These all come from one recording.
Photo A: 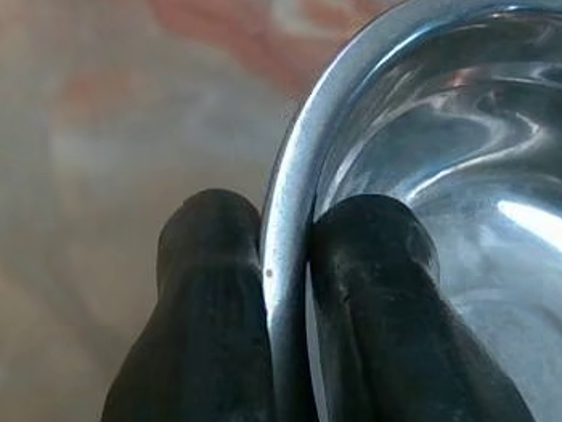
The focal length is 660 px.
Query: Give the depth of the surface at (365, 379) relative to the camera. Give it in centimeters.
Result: 6.5
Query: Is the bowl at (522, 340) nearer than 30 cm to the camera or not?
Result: yes
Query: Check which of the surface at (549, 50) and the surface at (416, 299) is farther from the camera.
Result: surface at (549, 50)
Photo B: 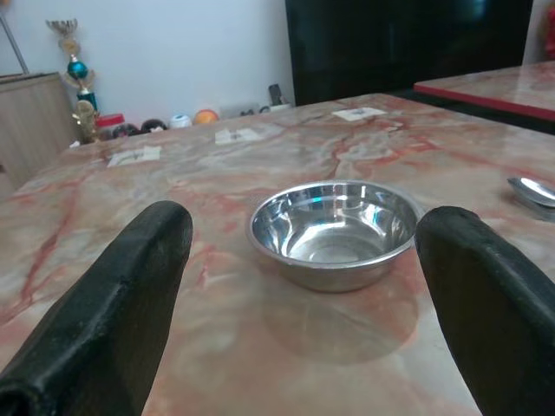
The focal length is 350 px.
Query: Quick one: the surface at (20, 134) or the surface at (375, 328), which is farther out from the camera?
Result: surface at (20, 134)
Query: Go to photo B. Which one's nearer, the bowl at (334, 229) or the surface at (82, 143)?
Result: bowl at (334, 229)
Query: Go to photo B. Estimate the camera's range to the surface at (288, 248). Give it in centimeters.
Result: 32.4
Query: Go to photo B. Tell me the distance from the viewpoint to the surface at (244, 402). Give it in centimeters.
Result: 21.0
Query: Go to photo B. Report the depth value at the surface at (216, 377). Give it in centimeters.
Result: 22.7
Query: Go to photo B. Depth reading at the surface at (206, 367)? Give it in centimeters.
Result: 23.6
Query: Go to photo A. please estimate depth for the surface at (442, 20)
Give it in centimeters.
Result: 10.8
